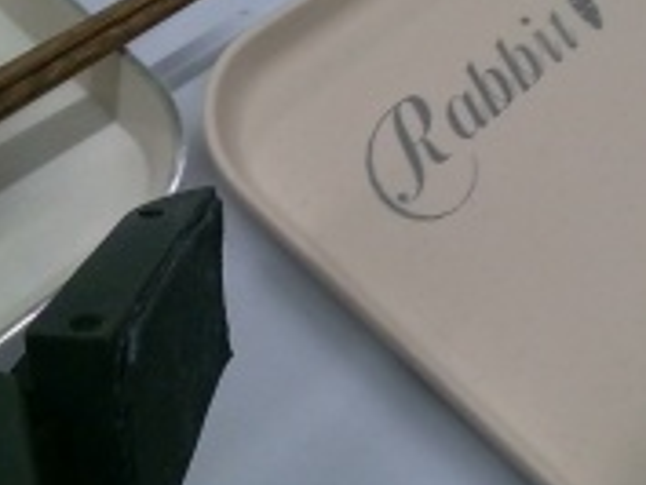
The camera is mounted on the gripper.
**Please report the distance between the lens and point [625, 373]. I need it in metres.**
0.181 metres or so.

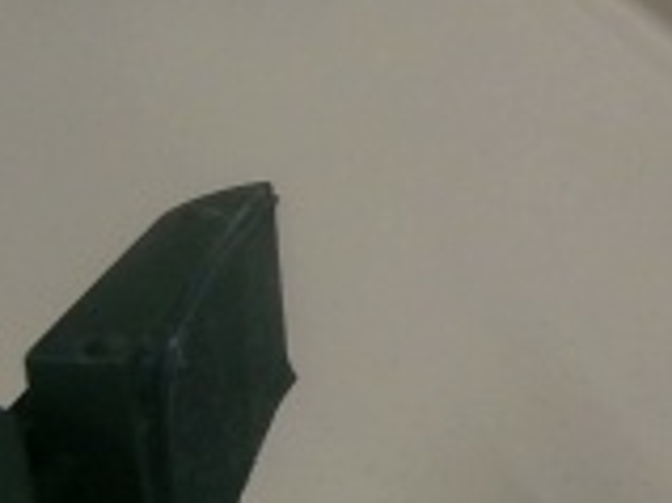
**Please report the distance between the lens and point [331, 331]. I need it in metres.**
0.208 metres or so.

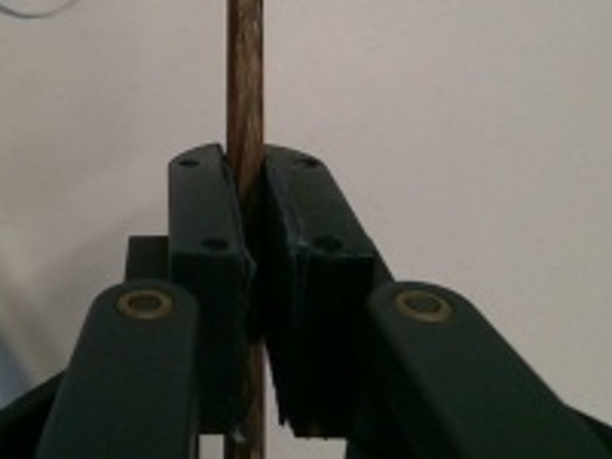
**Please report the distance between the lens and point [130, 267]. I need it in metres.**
0.084 metres or so.

